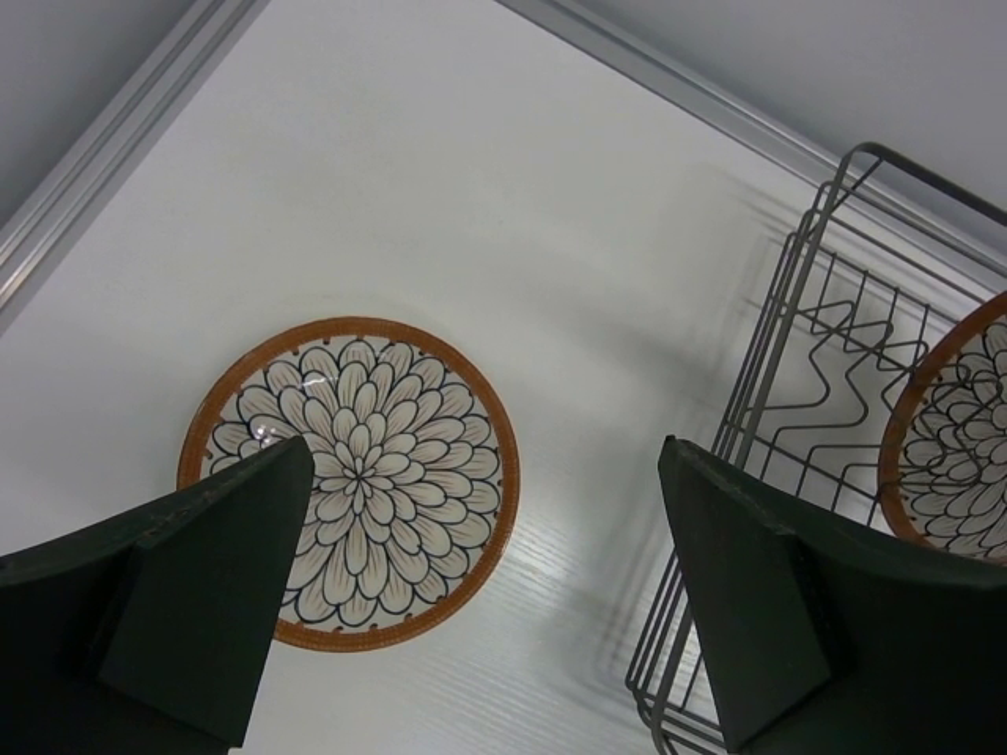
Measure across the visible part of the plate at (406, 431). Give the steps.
Real span ~ 20.4 cm
Edge pixels: (272, 338), (449, 614)
Span in the image = sqrt((449 - 272)**2 + (614 - 338)**2) = 328 px
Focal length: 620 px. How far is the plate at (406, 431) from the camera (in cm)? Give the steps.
Depth = focal length * real span / span in the image = 620 * 20.4 / 328 = 38.6 cm
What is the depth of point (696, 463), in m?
0.122
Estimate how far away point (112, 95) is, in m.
0.499
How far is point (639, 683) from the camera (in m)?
0.413
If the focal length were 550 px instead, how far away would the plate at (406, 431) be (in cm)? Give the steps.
Depth = focal length * real span / span in the image = 550 * 20.4 / 328 = 34.2 cm
